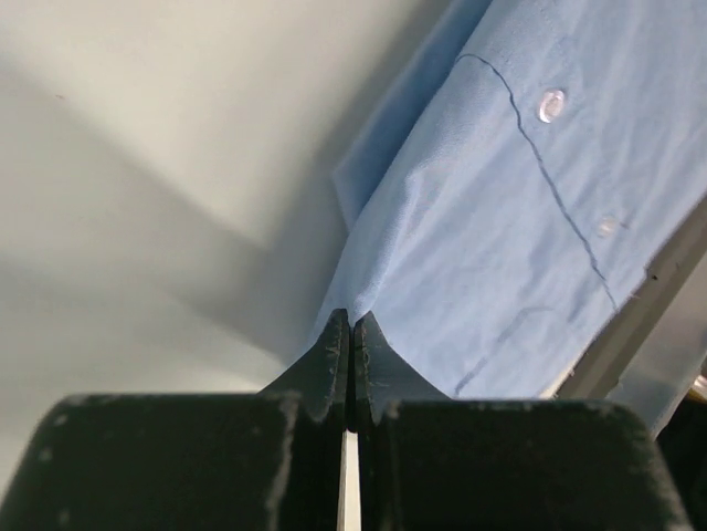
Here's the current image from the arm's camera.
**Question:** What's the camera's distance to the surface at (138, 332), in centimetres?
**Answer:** About 13cm.

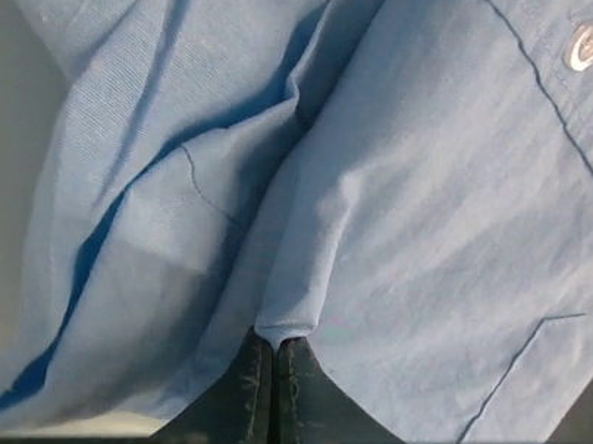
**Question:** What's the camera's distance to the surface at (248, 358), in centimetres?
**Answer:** About 12cm.

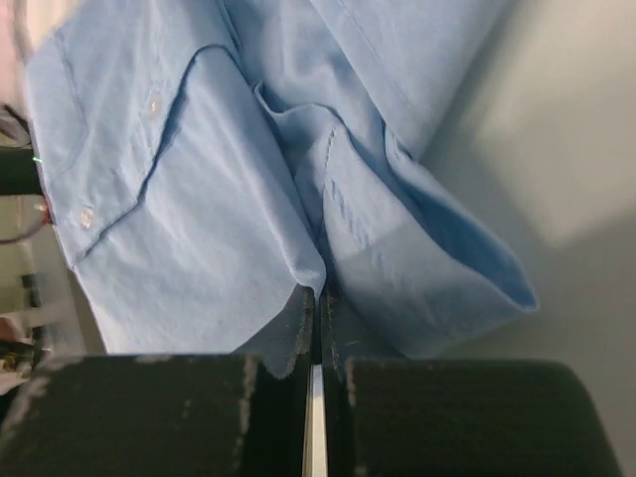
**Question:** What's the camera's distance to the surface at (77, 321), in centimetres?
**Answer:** About 55cm.

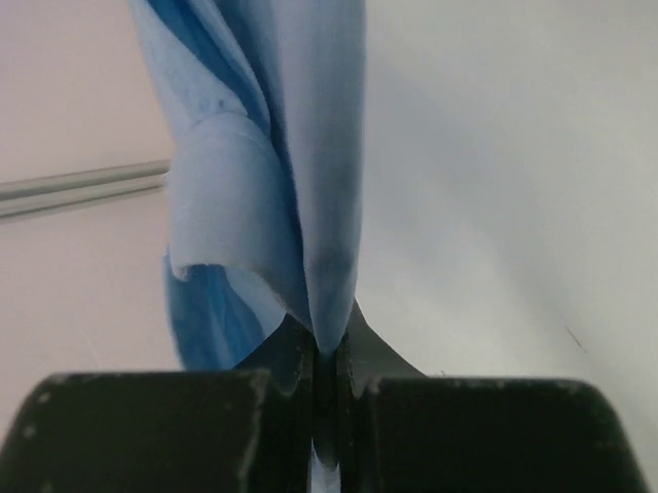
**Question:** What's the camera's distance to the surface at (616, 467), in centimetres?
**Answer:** About 3cm.

